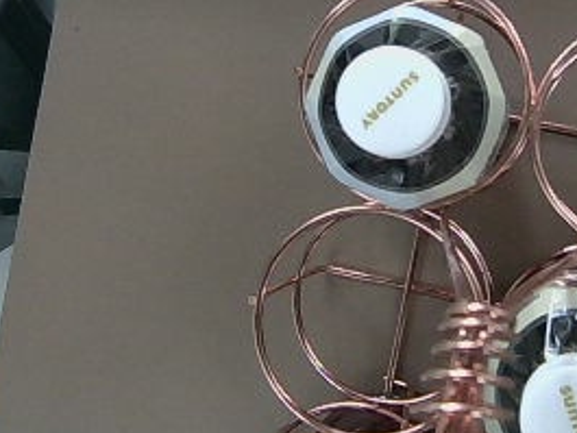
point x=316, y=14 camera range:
0.49 meters
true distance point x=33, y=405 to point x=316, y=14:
0.24 meters
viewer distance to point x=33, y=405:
0.53 meters
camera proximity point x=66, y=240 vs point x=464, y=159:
point x=464, y=159
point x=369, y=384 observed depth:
0.49 meters
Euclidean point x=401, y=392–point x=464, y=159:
0.22 meters
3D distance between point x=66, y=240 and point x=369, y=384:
0.17 meters
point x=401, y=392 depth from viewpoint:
0.48 meters
